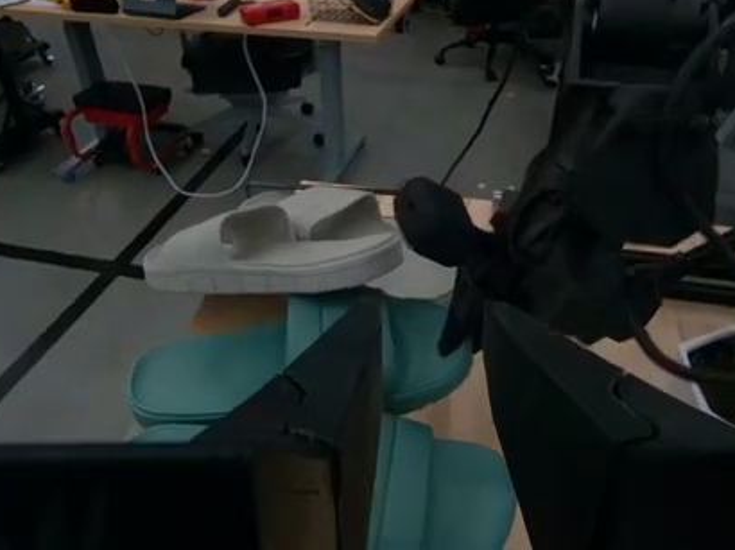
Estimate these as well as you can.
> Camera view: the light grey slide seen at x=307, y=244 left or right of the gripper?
Left, as far as I can tell.
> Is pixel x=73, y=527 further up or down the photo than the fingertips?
Pixel x=73, y=527 is further down in the photo.
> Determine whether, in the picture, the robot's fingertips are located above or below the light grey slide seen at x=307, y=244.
The robot's fingertips appear below the light grey slide seen at x=307, y=244 in the picture.
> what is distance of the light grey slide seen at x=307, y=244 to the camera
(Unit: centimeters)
Looks like 50.4cm.
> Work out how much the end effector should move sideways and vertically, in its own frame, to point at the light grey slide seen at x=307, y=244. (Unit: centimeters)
It's 7.5cm to the left and 12.6cm down.
